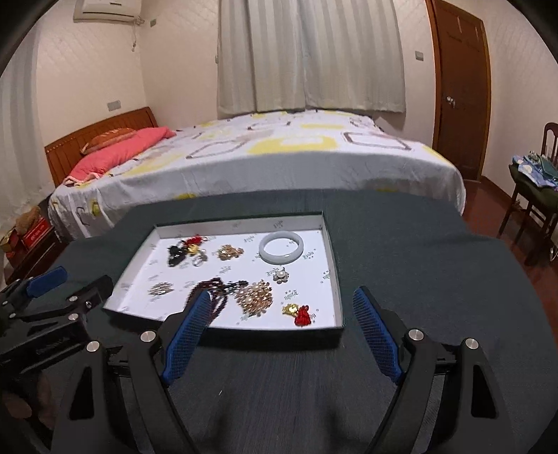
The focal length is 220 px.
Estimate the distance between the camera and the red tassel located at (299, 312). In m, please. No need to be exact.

0.23 m

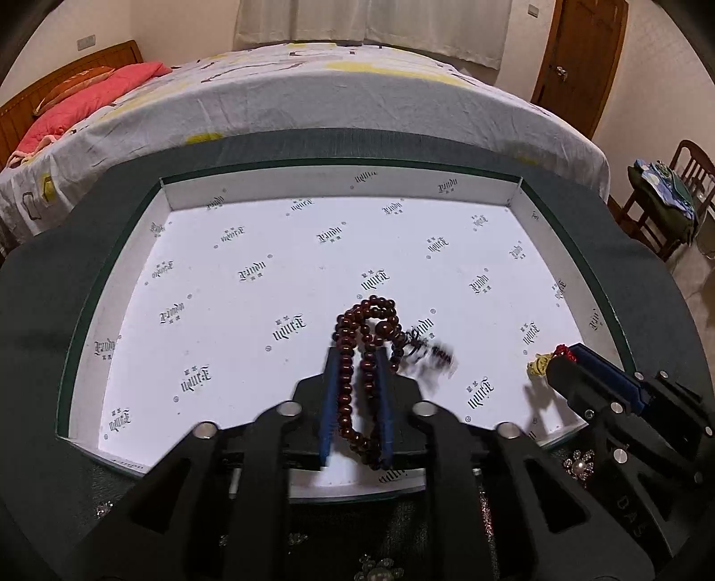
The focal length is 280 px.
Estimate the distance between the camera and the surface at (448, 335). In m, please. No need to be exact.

0.15 m

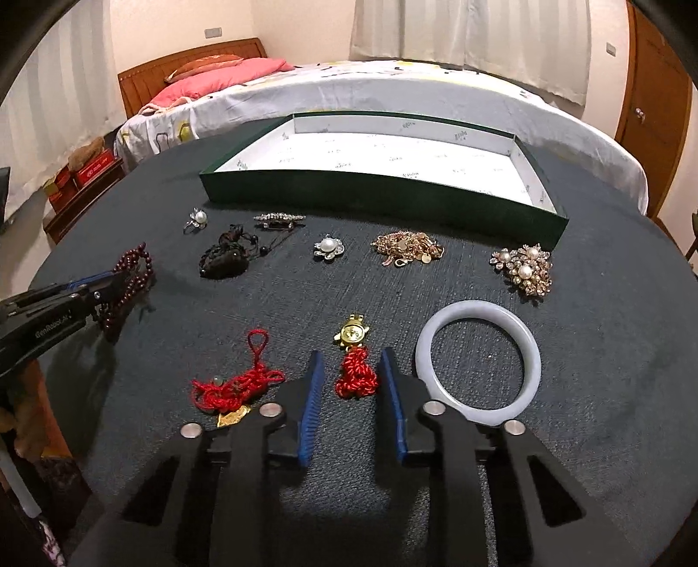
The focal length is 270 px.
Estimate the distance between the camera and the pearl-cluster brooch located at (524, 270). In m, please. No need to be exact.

0.14 m

